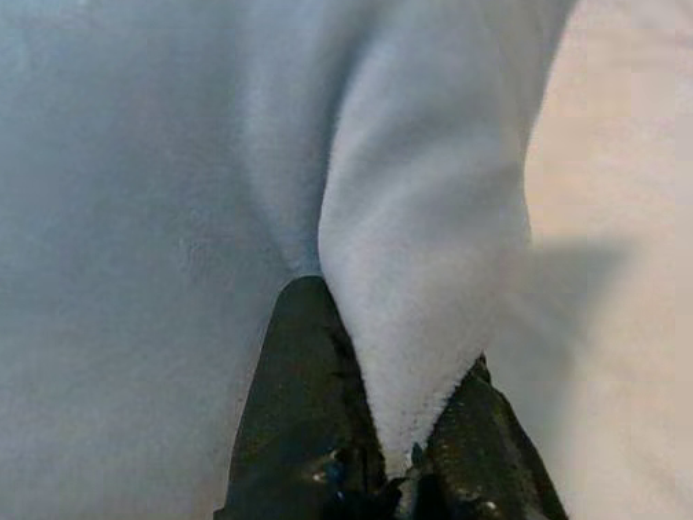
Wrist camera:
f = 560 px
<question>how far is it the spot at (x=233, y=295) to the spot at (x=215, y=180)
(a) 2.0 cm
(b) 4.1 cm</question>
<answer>(a)</answer>
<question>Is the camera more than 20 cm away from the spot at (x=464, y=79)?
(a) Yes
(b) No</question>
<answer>(b)</answer>
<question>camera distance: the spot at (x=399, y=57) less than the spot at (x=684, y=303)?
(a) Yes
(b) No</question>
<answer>(a)</answer>
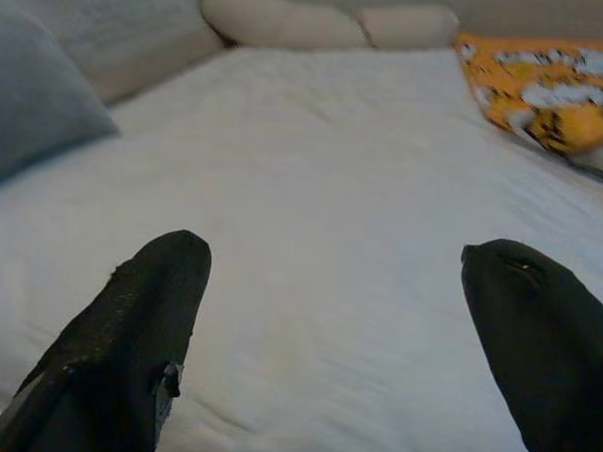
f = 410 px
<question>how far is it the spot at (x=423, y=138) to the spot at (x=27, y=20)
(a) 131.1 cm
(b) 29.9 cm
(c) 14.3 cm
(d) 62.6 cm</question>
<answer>(d)</answer>
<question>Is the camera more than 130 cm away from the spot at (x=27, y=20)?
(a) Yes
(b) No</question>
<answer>(b)</answer>
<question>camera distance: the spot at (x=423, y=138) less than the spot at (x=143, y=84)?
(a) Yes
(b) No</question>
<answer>(a)</answer>
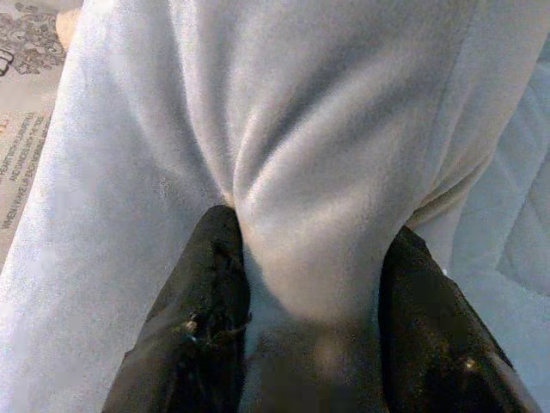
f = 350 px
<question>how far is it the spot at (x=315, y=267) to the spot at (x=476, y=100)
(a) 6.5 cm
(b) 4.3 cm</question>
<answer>(b)</answer>
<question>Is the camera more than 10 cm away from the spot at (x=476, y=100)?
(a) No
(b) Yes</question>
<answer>(a)</answer>
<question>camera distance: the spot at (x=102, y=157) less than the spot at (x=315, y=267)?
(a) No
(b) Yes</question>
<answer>(a)</answer>
